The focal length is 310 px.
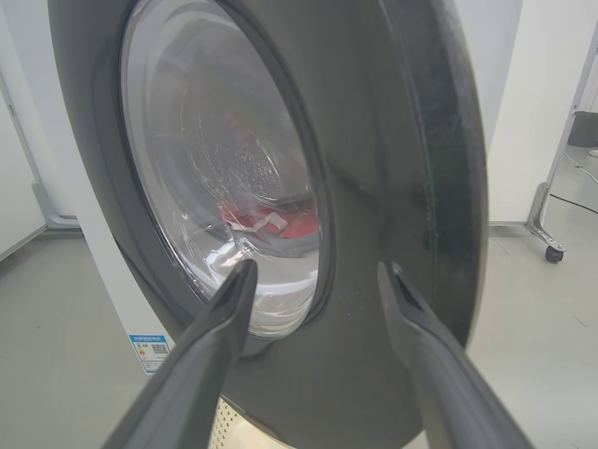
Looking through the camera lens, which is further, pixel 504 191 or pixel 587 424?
pixel 504 191

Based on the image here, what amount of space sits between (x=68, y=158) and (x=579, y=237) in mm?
1538

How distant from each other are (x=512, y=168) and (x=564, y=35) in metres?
0.41

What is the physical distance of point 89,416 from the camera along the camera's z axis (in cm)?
48.3

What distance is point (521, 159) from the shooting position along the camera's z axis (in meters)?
0.99

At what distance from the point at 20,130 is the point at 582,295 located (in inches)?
68.27

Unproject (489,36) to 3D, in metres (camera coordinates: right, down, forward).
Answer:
(0.191, -0.190, 0.291)

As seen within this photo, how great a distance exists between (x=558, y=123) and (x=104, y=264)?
4.293 feet

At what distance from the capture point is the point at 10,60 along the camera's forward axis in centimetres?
87.8

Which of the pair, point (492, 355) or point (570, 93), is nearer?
point (492, 355)

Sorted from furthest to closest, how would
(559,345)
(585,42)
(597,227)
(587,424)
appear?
(597,227) > (585,42) > (559,345) > (587,424)

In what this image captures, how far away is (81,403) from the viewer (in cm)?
50.2

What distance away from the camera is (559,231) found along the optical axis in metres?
1.10

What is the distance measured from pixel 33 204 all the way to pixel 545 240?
171.8 centimetres

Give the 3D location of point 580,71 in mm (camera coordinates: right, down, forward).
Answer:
(873, -480, 858)

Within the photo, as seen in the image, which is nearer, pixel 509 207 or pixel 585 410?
pixel 585 410

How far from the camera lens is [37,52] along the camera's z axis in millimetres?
352

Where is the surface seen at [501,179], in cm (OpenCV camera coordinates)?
(71.9, -16.0, 101.9)

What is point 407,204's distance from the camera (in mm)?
107

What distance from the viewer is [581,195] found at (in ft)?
4.83

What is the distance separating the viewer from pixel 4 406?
0.49 meters

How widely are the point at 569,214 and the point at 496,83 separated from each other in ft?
4.56

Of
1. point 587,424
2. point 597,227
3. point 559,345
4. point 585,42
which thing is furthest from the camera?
point 597,227
